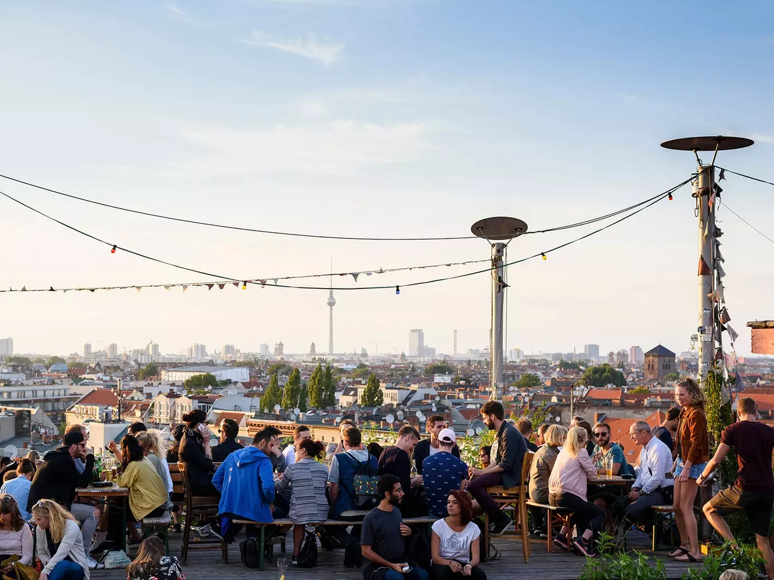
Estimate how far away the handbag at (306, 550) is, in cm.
769.9
